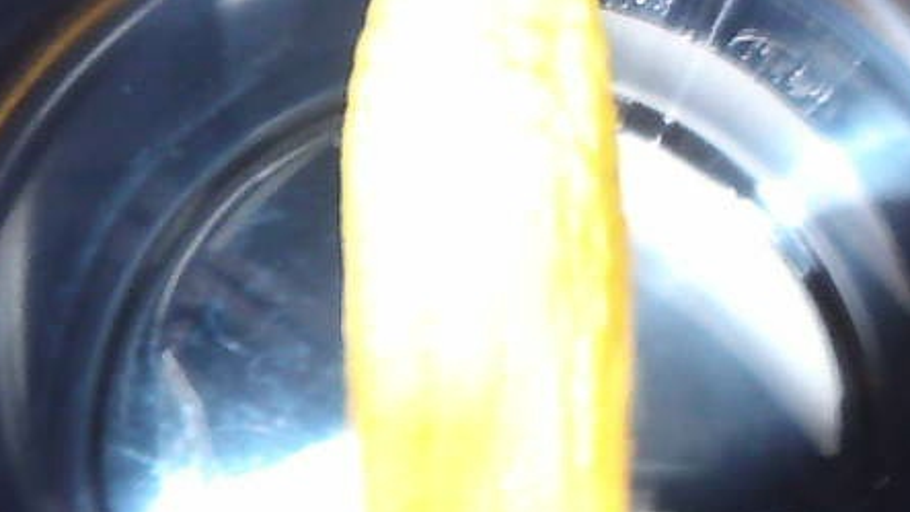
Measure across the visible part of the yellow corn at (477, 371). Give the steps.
True size ≈ 3.4 cm
Endpoints: (346, 371), (631, 371)
Size in the image = 631 − 346 = 285 px
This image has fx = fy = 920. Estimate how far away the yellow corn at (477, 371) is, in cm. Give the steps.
Depth = focal length × true size ÷ size in the image = 920 × 3.4 ÷ 285 = 11.0 cm
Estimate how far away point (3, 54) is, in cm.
12.6
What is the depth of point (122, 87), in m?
0.143
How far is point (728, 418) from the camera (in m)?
0.176
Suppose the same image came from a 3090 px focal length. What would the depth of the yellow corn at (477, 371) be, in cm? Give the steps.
Depth = focal length × true size ÷ size in the image = 3090 × 3.4 ÷ 285 = 36.9 cm
